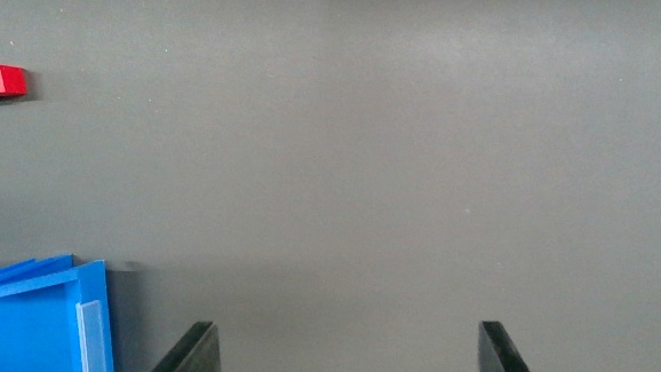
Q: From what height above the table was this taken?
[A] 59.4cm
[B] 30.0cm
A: A
